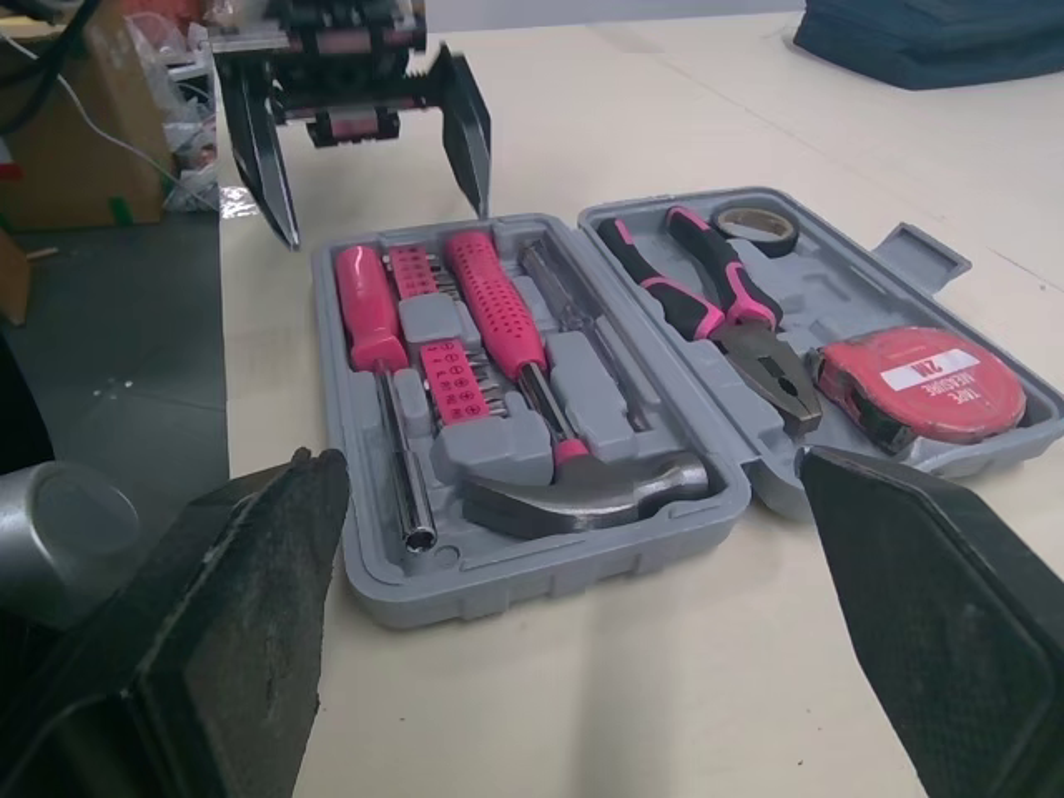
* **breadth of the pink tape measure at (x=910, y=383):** 0.063 m
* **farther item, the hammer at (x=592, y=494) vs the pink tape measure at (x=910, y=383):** The pink tape measure
